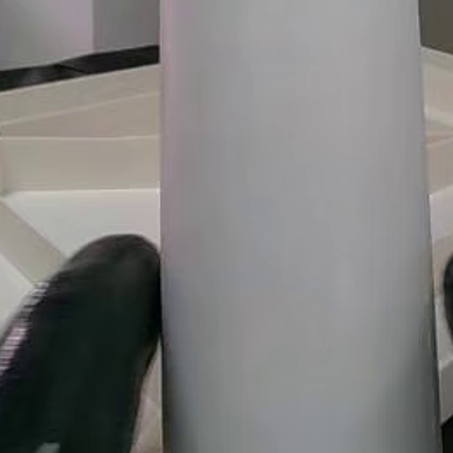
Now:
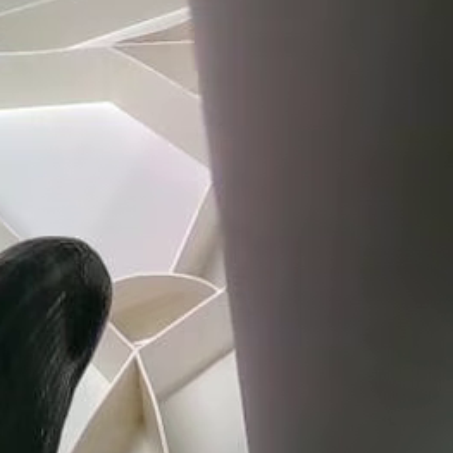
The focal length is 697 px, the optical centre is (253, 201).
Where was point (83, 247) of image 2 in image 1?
on the gripper
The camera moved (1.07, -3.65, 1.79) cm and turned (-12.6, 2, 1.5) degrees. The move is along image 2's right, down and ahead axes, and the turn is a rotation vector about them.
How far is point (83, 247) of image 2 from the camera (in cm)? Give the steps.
In image 1: it moves with the camera, so can't triangulate
Depth ≈ 9.6 cm
